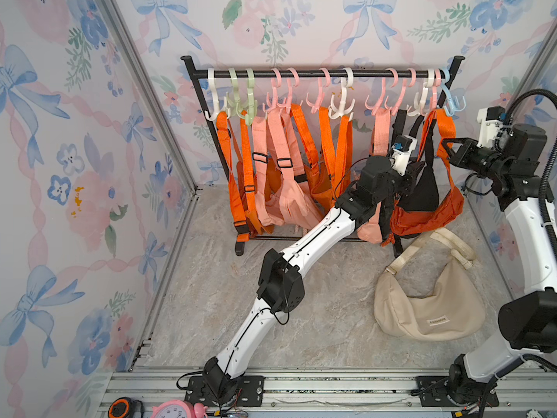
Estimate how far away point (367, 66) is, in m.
0.895
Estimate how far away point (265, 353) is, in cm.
82.3
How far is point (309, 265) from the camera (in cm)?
61.1
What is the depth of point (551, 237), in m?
0.488
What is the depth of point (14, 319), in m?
0.517
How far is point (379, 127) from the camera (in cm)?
75.6
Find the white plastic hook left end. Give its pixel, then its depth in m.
(218, 113), 0.756 m
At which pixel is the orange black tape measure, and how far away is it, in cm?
(120, 409), 70.5 cm
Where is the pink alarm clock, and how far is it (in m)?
(168, 416), 0.700 m
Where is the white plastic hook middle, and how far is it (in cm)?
(347, 78), 66.8 cm
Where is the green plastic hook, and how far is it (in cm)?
(244, 105), 77.8 cm
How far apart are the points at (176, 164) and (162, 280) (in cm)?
44.5
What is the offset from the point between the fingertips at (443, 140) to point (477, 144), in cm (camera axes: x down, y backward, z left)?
3.3, 9.2, -3.6
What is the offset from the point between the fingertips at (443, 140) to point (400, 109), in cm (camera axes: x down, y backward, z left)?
-7.9, 0.6, 11.4
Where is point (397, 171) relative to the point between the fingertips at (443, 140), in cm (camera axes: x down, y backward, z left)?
8.4, 3.5, 13.0
